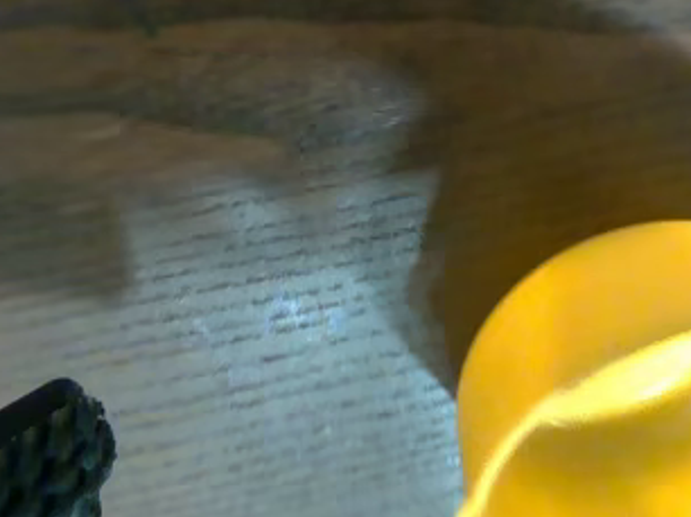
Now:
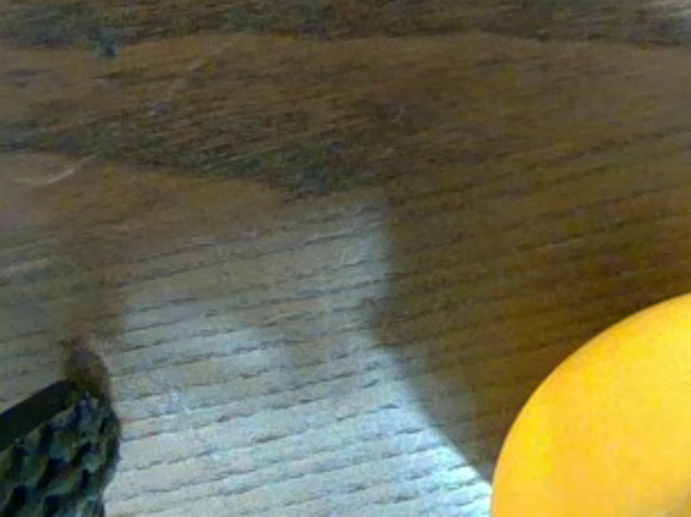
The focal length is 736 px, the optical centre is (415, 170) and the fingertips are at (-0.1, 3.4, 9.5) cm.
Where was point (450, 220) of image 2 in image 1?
[424, 172]
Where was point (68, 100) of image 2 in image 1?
[119, 70]
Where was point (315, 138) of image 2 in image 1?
[313, 103]
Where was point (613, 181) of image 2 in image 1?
[557, 141]
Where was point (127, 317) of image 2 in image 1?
[159, 250]
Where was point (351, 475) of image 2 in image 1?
[343, 392]
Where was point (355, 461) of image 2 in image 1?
[346, 380]
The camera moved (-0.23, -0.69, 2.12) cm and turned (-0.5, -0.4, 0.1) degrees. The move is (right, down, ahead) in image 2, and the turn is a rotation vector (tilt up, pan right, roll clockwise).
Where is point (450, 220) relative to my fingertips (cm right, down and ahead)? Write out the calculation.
Match in image 1: (424, 172)
Lens distortion: small
Corrected for the turn = (424, 172) rotated by (0.5, 0.4, -0.1) degrees = (429, 166)
Parallax in y = 166 − 220 = -54 px
Pixels from centre = 166 − 170 = -4 px
Depth = (focal length × move down − pixels from centre × move ahead) ÷ parallax = (736 × (-0.69) − (-4) × 2.12) ÷ (-54) = (-507.84 − (-8.48)) ÷ (-54) = -499.36 ÷ (-54) = 9.2 cm
Right of the camera = (x − centre x) × depth ÷ focal length = (450 − 415) × 9.2 ÷ 736 = 0.4 cm
Down from the camera = (y − centre y) × depth ÷ focal length = (220 − 170) × 9.2 ÷ 736 = 0.6 cm
From the fingertips = (right, down, depth) − fingertips = (0.4, 0.6, 9.2) − (-0.1, 3.4, 9.5) = (0.5, -2.8, -0.3) cm
Between the fingers? no
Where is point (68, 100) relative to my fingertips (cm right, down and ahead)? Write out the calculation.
Match in image 1: (119, 70)
Lens distortion: small
Corrected for the turn = (119, 70) rotated by (0.5, 0.4, -0.1) degrees = (124, 64)
Parallax in x = 124 − 68 = 56 px
Pixels from centre = 124 − 415 = -291 px
Depth = (focal length × move right − pixels from centre × move ahead) ÷ parallax = (736 × (-0.23) − (-291) × 2.12) ÷ 56 = (-169.28 − (-616.92)) ÷ 56 = 447.64 ÷ 56 = 8.0 cm
Right of the camera = (x − centre x) × depth ÷ focal length = (68 − 415) × 8.0 ÷ 736 = -3.8 cm
Down from the camera = (y − centre y) × depth ÷ focal length = (100 − 170) × 8.0 ÷ 736 = -0.8 cm
From the fingertips = (right, down, depth) − fingertips = (-3.8, -0.8, 8.0) − (-0.1, 3.4, 9.5) = (-3.7, -4.2, -1.5) cm
Between the fingers? no
